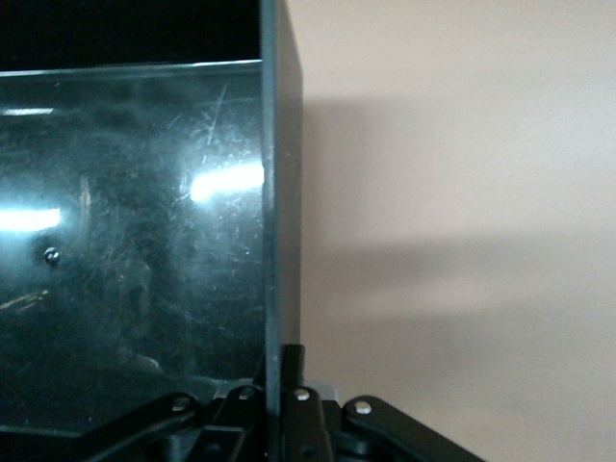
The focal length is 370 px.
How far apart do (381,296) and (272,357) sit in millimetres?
168

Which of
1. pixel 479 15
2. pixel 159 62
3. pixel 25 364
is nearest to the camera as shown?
pixel 159 62

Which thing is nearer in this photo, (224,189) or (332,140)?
(224,189)

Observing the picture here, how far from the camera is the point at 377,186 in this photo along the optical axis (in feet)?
0.87

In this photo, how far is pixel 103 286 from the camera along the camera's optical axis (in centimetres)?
22.3

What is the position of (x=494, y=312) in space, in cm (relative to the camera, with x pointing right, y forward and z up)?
(13.3, 26.9, -5.8)

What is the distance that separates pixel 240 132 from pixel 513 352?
0.24m

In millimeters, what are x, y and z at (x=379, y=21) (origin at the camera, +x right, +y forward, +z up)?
(49, 260, 149)

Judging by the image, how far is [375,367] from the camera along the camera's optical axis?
0.27 m

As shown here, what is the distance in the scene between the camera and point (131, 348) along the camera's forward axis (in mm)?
225

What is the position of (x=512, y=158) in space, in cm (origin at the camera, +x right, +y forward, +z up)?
(14.4, 26.3, 5.3)

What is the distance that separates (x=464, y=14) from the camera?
259 millimetres

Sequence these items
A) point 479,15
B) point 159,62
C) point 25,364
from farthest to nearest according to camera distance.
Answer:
point 479,15
point 25,364
point 159,62

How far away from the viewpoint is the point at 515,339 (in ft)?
0.88

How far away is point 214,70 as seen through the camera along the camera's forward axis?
0.21m

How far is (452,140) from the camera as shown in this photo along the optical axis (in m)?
0.26

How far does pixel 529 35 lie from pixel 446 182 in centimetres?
11.7

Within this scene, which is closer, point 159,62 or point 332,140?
point 159,62

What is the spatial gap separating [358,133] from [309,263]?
9.9 centimetres

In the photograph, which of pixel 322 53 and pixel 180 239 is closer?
pixel 180 239

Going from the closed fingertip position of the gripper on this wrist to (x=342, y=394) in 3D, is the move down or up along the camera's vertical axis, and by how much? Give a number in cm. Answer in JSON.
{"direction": "down", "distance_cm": 6.0}

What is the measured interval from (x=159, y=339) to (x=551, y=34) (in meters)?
0.33

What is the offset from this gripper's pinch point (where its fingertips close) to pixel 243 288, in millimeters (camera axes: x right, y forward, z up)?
(-28, 53, 27)

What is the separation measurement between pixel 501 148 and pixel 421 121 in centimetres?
6.1

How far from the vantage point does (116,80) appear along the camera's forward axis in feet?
0.69

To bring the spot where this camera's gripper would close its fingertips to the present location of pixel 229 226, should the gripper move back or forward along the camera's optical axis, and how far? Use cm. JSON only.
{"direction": "forward", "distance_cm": 5.0}

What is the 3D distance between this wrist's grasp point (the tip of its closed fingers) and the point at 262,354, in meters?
0.06
